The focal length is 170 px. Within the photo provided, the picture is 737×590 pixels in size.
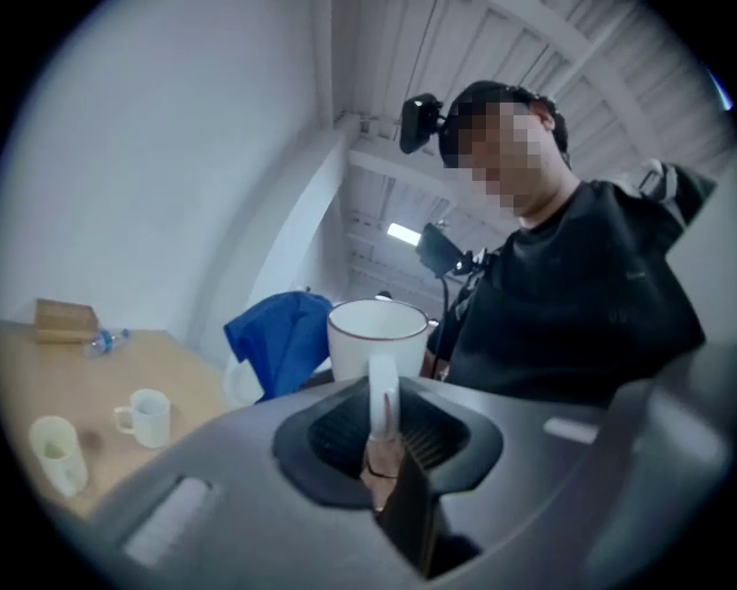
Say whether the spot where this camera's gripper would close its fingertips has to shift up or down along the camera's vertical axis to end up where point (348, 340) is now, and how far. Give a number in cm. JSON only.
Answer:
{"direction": "up", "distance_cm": 2.2}

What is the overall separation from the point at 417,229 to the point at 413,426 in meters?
2.899

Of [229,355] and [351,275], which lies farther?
[351,275]

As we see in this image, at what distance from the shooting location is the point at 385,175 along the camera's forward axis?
1.855 metres

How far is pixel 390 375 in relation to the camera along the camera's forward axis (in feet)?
0.323

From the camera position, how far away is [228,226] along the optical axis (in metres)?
0.764

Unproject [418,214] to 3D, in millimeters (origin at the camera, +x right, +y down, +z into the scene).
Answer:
(667, -1130, 2334)

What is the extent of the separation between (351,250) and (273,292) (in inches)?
126.58

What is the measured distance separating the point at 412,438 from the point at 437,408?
0.039 metres

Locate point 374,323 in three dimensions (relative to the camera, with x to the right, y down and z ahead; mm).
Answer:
(2, 25, 142)

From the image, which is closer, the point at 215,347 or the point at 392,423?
the point at 392,423

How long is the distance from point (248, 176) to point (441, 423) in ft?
3.971

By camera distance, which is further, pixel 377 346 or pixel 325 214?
pixel 325 214

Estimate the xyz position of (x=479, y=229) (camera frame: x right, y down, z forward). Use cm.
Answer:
(152.3, -89.7, 215.3)

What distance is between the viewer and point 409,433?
8.7 cm

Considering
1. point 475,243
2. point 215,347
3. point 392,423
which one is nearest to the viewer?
point 392,423

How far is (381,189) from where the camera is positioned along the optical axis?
82.59 inches

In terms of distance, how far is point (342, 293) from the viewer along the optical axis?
4.542m

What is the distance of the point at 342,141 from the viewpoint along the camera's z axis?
1.129 metres

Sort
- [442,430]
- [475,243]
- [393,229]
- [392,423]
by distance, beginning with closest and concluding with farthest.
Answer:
[442,430]
[392,423]
[393,229]
[475,243]

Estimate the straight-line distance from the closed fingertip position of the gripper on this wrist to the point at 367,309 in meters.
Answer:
0.053

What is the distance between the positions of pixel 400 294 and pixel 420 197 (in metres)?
2.751

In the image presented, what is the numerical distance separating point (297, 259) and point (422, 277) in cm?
335.7

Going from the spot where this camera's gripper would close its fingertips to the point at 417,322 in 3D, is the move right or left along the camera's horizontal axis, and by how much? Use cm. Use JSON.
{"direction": "right", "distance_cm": 2.7}

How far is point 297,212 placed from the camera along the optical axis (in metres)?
1.043

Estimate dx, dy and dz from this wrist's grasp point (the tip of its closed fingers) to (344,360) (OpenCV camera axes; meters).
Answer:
(-0.027, -0.007, 0.003)

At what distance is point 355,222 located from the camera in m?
3.097
